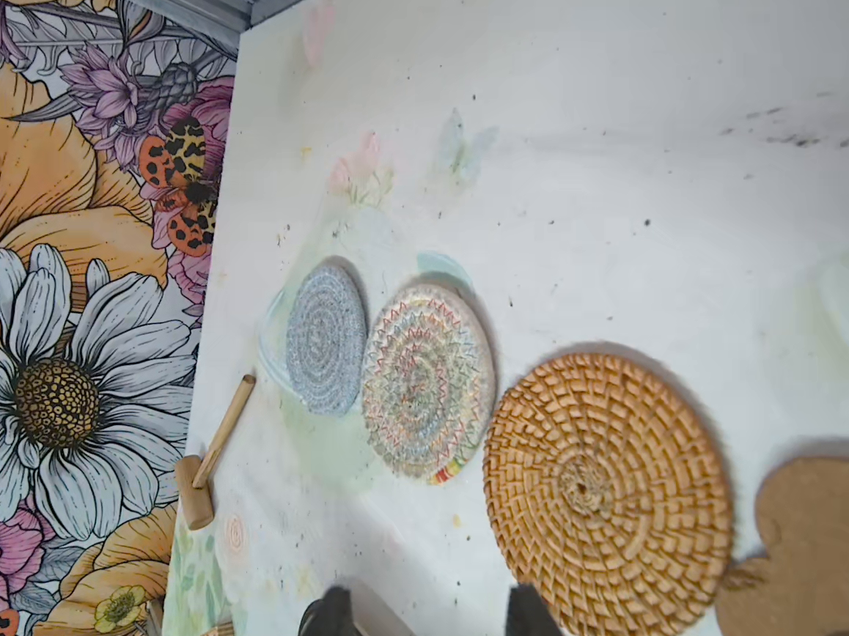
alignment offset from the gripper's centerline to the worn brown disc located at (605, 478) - 7.3cm to the right, 5.0cm down
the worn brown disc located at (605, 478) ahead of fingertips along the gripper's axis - 8.9cm
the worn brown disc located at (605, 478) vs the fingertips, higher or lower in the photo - higher
